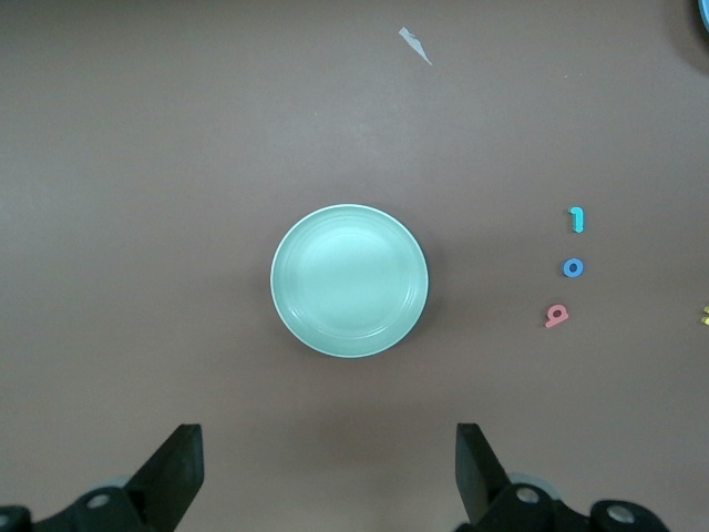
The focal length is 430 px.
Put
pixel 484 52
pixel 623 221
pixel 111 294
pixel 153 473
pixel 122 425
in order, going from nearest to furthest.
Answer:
pixel 153 473 < pixel 484 52 < pixel 623 221 < pixel 111 294 < pixel 122 425

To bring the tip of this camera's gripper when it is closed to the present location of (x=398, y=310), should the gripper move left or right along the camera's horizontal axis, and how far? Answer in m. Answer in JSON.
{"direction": "right", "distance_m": 0.063}

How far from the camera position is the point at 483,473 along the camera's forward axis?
0.12m

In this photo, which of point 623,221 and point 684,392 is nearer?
point 623,221

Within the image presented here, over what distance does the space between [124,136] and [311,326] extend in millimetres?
338

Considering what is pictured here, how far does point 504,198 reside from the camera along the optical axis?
1.769 ft

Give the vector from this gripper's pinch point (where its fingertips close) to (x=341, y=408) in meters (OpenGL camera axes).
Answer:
(-0.012, -0.131, -0.438)

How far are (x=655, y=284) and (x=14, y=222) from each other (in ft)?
2.77

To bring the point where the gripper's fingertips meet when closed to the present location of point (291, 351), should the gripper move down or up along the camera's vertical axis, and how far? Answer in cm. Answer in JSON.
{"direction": "down", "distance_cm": 4.9}

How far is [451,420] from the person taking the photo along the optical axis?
1.971 ft

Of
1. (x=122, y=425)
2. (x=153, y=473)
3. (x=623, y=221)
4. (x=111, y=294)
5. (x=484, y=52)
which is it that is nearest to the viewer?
(x=153, y=473)

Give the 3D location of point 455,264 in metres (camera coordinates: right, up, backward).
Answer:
(0.127, 0.008, -0.557)

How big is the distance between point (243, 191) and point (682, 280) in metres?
0.58

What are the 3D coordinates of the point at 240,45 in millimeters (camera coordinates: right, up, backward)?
(-141, 271, -513)

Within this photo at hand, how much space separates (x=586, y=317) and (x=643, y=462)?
238 millimetres

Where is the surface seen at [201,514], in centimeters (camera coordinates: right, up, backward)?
(-23.8, -36.9, -64.5)

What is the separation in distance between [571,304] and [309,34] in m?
0.47

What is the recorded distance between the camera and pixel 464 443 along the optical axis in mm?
139

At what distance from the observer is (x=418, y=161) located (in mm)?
533

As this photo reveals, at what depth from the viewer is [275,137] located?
0.53m

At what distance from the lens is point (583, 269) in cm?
55.3

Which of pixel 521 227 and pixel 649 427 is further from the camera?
pixel 649 427

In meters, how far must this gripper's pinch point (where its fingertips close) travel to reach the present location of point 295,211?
0.42

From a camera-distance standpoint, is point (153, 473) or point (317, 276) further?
point (317, 276)

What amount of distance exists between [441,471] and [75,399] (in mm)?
537

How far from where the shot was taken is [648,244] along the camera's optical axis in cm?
54.4

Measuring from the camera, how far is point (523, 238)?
548 mm
